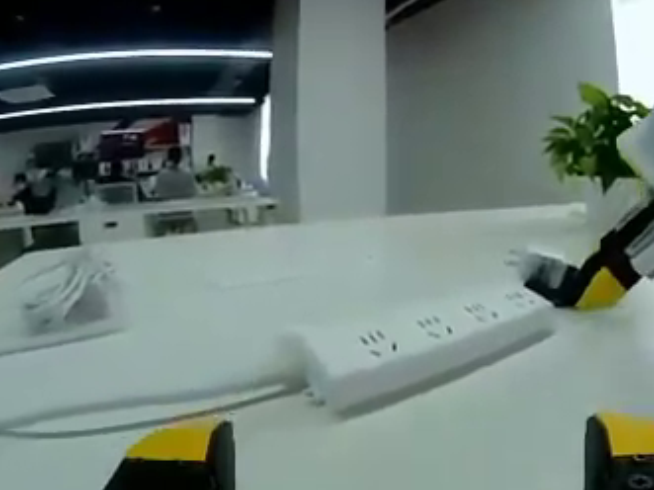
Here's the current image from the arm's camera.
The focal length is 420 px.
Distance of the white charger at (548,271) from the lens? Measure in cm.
~39.1cm
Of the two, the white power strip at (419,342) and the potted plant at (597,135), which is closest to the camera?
the white power strip
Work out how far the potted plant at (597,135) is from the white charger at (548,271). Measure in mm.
~620mm
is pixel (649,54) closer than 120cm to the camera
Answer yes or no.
no
